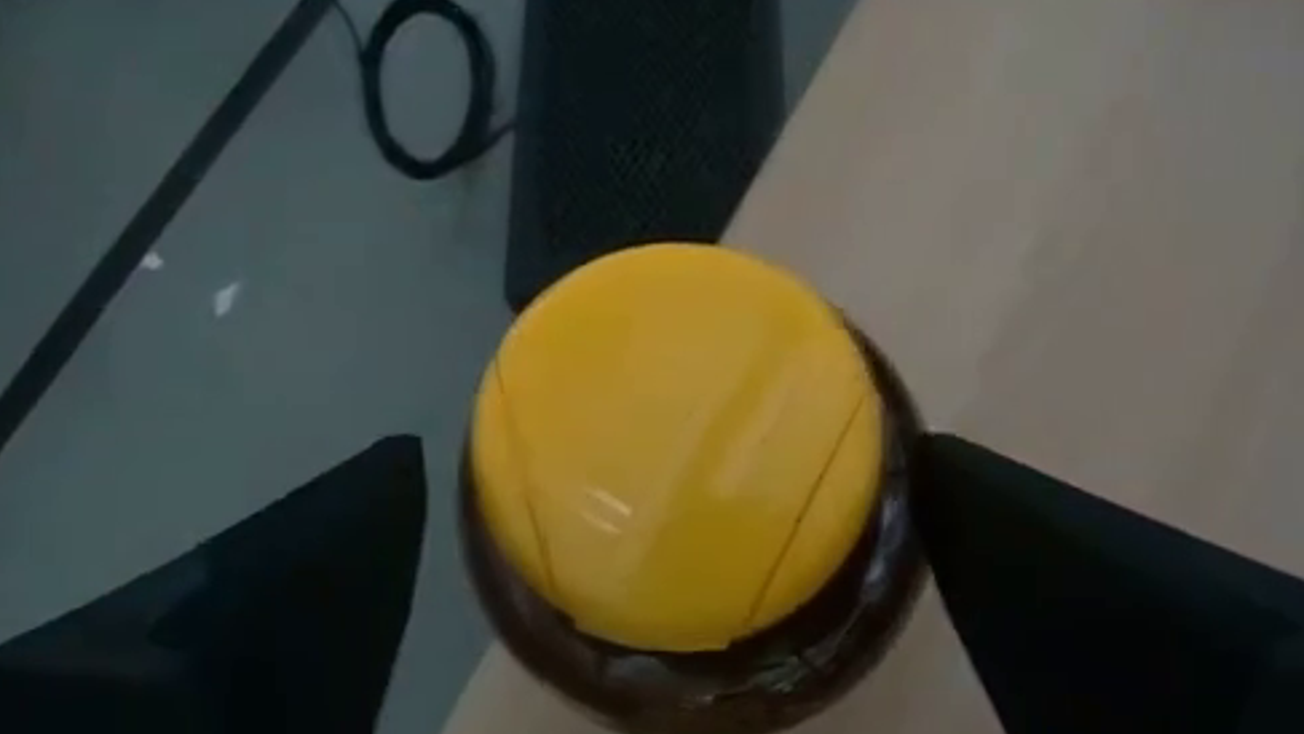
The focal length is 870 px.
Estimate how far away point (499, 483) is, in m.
0.084
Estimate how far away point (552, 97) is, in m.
0.801
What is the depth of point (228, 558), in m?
0.073
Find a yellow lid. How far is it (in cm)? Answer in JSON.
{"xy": [678, 411], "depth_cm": 8.2}
